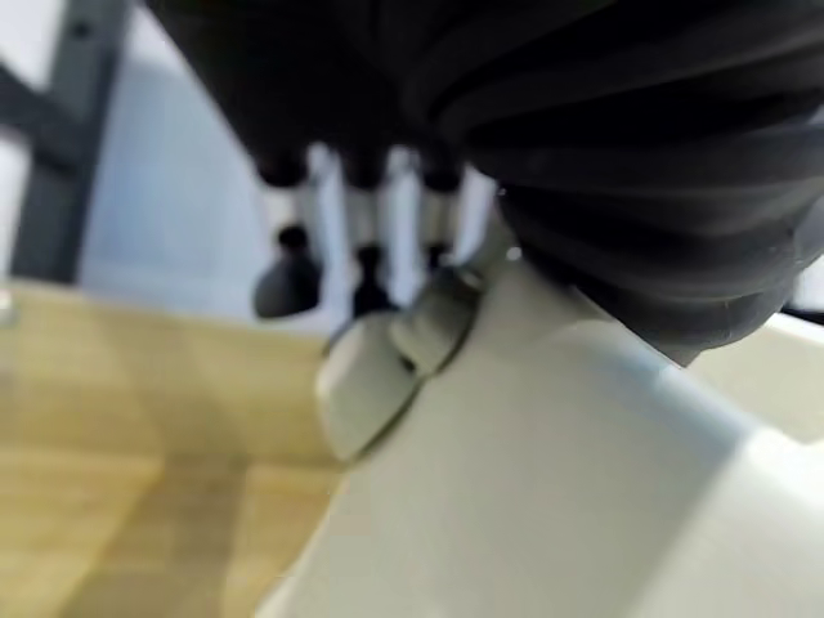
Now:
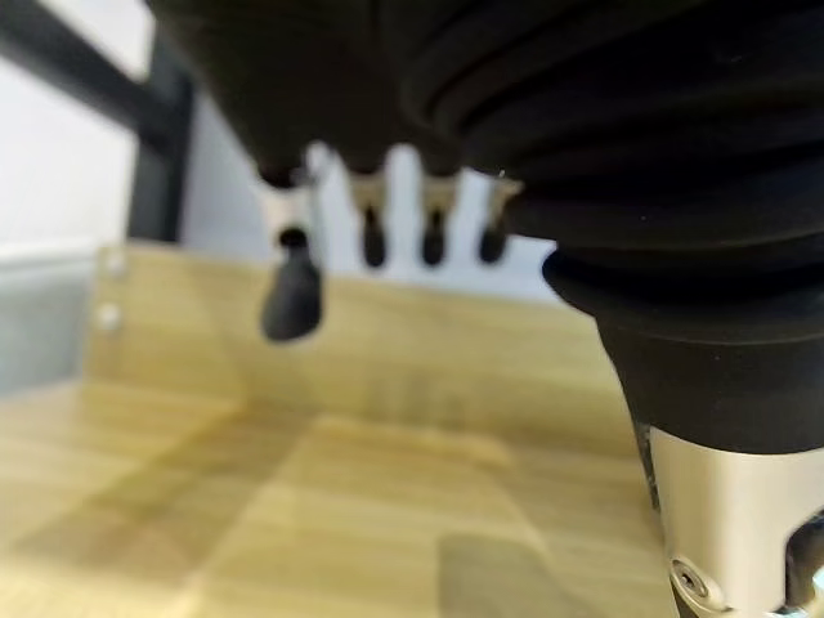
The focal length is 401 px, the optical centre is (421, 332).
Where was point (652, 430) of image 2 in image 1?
on the gripper
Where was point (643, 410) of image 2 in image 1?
on the gripper
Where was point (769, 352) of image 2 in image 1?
on the gripper
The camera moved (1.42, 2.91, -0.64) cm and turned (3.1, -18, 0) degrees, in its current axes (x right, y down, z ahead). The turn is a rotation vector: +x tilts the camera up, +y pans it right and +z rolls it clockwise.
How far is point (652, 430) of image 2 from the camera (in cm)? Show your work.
Same point in image 1: it moves with the camera, so can't triangulate
Depth: about 8.2 cm
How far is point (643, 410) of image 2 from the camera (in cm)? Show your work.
Same point in image 1: it moves with the camera, so can't triangulate
Depth: about 8.1 cm
